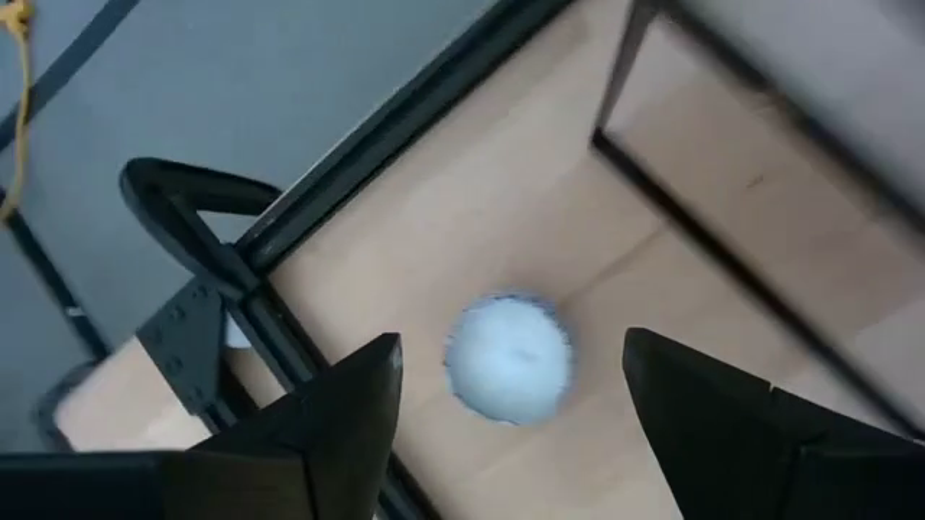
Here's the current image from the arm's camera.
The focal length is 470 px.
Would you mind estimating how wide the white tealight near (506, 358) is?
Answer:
5.7 cm.
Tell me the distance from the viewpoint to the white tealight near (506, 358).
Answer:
20.9 cm.
